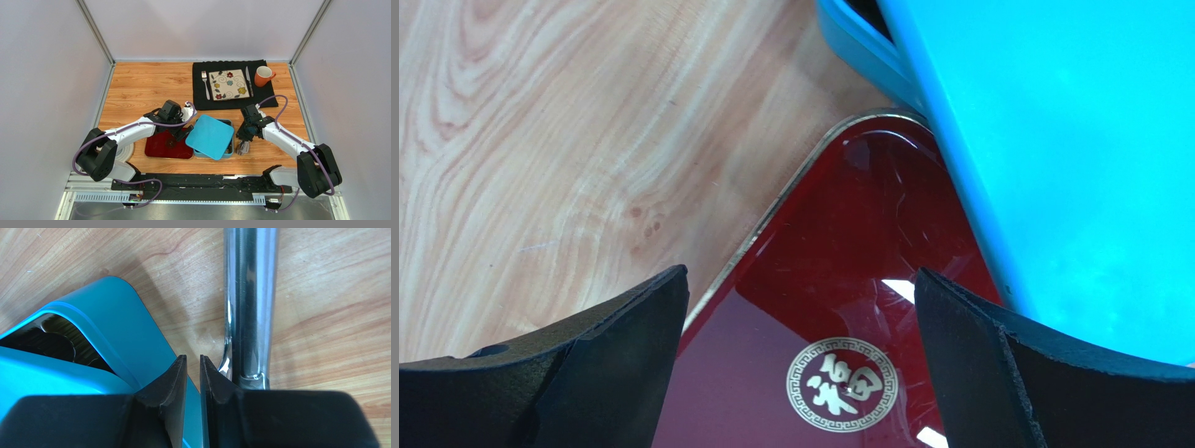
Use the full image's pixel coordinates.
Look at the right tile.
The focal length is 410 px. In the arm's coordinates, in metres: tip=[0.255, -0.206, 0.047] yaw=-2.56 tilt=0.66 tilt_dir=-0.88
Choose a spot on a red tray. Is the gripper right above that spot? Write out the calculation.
Red tray: pixel (772, 219)
Where the gripper would land: (807, 252)
Error right in the image ≈ -0.016 m
Error up in the image ≈ 0.015 m
Image right, in the arm's axes = (cos(yaw), sin(yaw)) = (cos(-2.56), sin(-2.56)) = (-0.836, -0.549)
Image up, in the arm's axes = (-sin(yaw), cos(yaw)) = (0.549, -0.836)
Move = error right * image right + error up * image up = -0.016 * (-0.836, -0.549) + 0.015 * (0.549, -0.836) = (0.022, -0.004) m
Target = tip + move = (0.255, -0.206) + (0.022, -0.004) = (0.277, -0.210) m
Length of the move = sqrt(0.022^2 + (-0.004)^2) = 0.022 m
Lined up (within 0.02 m)? 0.022 >= 0.02, so no
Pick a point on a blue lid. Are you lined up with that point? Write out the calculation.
Blue lid: pixel (1053, 140)
Where the gripper would land: (807, 252)
Error right in the image ≈ 0.066 m
Error up in the image ≈ 0.051 m
Image right, in the arm's axes = (cos(yaw), sin(yaw)) = (cos(-2.56), sin(-2.56)) = (-0.836, -0.549)
Image up, in the arm's axes = (-sin(yaw), cos(yaw)) = (0.549, -0.836)
Move = error right * image right + error up * image up = 0.066 * (-0.836, -0.549) + 0.051 * (0.549, -0.836) = (-0.027, -0.079) m
Target = tip + move = (0.255, -0.206) + (-0.027, -0.079) = (0.228, -0.285) m
Length of the move = sqrt((-0.027)^2 + (-0.079)^2) = 0.083 m
Lined up (within 0.02 m)? 0.083 >= 0.02, so no
